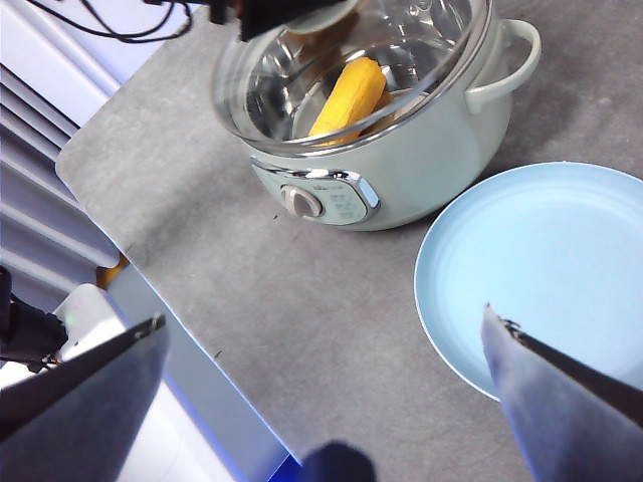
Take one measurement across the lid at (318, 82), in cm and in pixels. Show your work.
Physical size ≈ 21.7 cm
Edge pixels: (220, 118), (472, 27)
Size in pixels = √((472 − 220)² + (118 − 27)²) = 268 px
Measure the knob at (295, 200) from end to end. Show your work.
Physical size ≈ 3.6 cm
Edge pixels: (281, 195), (320, 210)
Size in pixels = √((320 − 281)² + (210 − 195)²) = 42 px
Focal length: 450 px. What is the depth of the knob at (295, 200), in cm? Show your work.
Depth = focal length × physical size / size in pixels = 450 × 3.6 / 42 = 38.6 cm
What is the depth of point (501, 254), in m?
0.38
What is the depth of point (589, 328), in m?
0.32
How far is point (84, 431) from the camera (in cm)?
9.1
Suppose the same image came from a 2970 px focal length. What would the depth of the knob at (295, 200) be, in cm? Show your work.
Depth = focal length × physical size / size in pixels = 2970 × 3.6 / 42 = 254.6 cm
